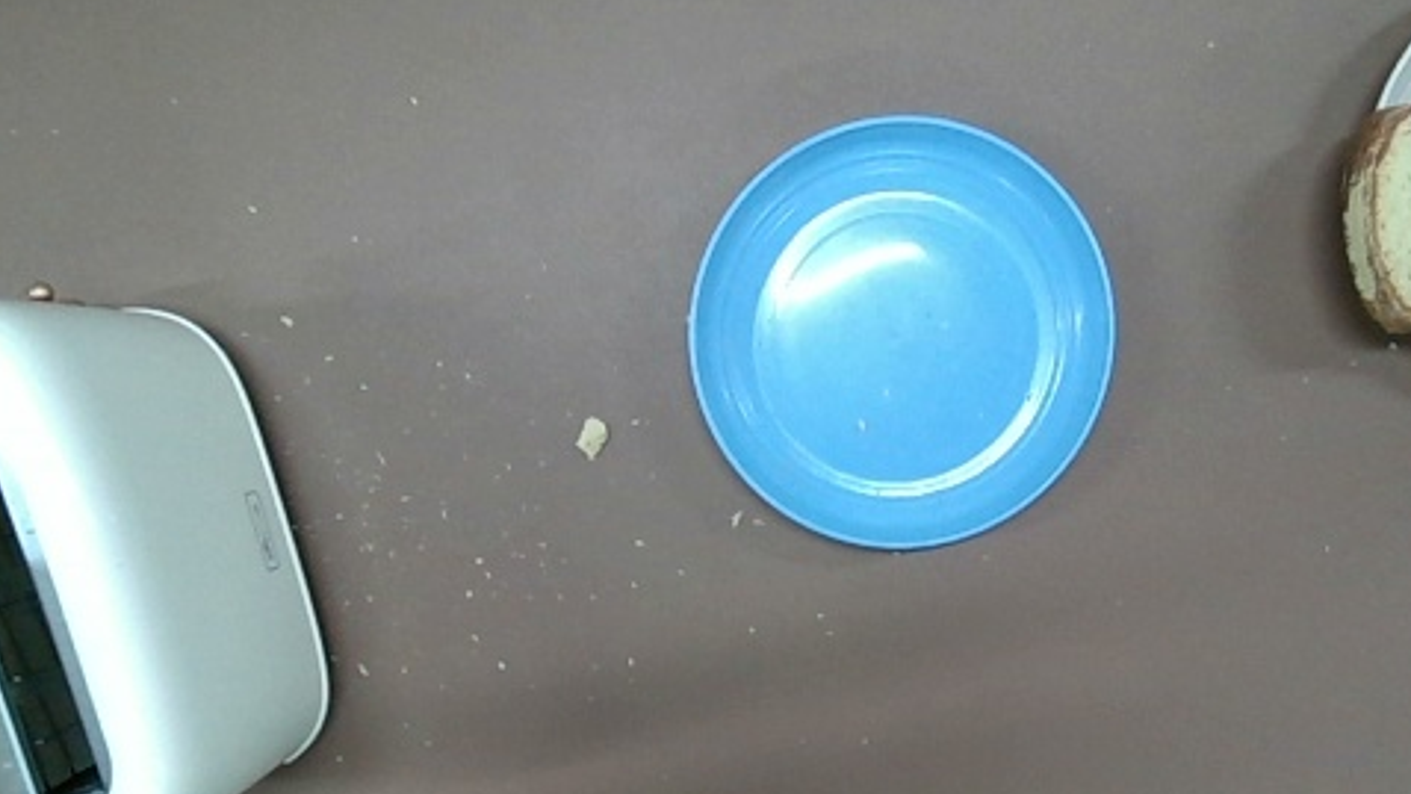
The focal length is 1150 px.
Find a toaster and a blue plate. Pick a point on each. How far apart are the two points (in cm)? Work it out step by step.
Toaster: pixel (60, 458), depth ≈ 40.3 cm
Blue plate: pixel (901, 326), depth ≈ 54.4 cm
Difference in the image plane ≈ 32.5 cm
Depth difference = 54.4 - 40.3 = 14.1 cm
Distance = sqrt(difference in the image plane^2 + depth difference^2) = sqrt(32.5^2 + 14.1^2) = 35.4 cm
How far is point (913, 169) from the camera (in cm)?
53.0
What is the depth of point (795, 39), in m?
0.536
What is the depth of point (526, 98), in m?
0.538
